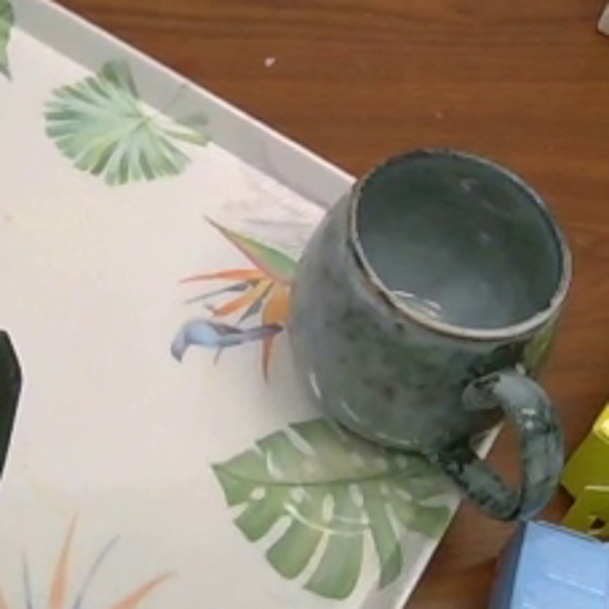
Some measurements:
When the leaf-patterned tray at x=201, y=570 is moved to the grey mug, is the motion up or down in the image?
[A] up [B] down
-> [A]
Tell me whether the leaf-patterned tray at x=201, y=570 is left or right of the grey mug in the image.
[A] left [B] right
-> [A]
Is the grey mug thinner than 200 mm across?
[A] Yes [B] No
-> [A]
